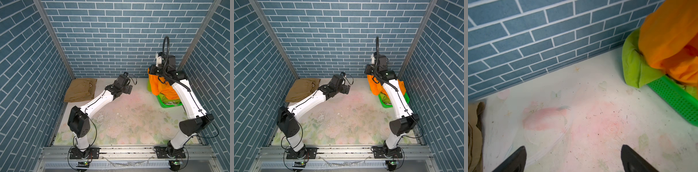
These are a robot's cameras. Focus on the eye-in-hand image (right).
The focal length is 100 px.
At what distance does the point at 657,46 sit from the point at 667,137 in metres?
0.261

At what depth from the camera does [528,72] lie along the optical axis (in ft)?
1.370

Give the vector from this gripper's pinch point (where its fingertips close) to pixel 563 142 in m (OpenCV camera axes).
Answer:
(-0.054, 0.116, 0.210)

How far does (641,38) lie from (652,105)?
0.222 metres

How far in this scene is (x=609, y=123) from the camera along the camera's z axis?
33.6cm

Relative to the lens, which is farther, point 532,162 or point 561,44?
point 561,44

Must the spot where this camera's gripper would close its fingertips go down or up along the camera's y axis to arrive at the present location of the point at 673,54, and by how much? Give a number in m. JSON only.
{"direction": "up", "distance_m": 0.128}

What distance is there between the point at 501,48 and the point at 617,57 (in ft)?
1.541

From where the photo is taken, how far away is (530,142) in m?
0.294

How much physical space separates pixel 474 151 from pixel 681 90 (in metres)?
0.658

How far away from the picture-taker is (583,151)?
28.9 cm

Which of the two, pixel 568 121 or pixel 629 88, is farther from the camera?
pixel 629 88

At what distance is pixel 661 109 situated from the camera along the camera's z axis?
0.366 metres

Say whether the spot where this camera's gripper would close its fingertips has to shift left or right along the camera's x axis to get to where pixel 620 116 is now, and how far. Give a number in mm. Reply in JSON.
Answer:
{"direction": "right", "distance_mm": 140}

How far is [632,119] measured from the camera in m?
0.346

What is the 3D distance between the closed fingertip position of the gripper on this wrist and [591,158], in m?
0.245

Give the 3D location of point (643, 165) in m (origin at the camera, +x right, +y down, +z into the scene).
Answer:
(0.041, 0.051, 0.067)

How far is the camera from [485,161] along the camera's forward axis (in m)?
0.260

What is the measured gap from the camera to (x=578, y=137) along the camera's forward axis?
308 mm

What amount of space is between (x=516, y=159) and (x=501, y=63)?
0.394m

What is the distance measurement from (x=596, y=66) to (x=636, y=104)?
21.6 cm

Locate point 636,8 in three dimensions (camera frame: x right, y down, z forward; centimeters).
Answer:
(21.1, -28.6, 43.4)

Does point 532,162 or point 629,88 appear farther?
point 629,88

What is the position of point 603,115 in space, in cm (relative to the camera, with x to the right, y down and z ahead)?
(7.1, 10.0, 34.9)

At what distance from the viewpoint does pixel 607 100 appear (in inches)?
14.87
